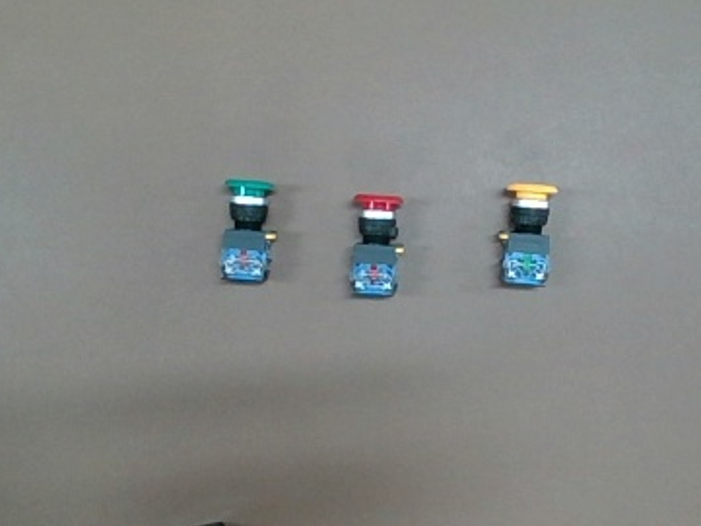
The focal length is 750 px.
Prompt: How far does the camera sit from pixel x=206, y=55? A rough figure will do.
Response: roughly 24 inches

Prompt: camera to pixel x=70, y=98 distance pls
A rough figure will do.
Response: roughly 25 inches

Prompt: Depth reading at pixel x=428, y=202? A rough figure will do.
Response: roughly 24 inches

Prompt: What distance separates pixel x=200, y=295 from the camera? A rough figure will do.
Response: roughly 25 inches

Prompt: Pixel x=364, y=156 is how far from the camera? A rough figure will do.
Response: roughly 24 inches

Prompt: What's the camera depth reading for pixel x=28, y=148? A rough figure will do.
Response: roughly 25 inches

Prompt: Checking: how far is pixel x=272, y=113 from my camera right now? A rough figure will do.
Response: roughly 24 inches

